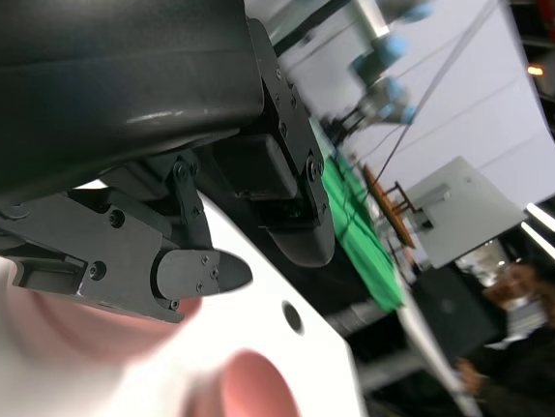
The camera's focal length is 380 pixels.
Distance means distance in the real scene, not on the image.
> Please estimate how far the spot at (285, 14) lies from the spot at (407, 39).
0.58 m
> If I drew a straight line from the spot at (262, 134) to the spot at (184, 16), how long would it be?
0.04 m
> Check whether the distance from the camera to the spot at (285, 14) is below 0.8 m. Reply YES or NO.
NO
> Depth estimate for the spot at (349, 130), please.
1.31 m
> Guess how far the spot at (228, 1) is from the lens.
0.08 m
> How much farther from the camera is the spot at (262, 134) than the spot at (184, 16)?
0.04 m
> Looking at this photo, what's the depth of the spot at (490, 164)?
2.05 m
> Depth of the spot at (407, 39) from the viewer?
1.79 m
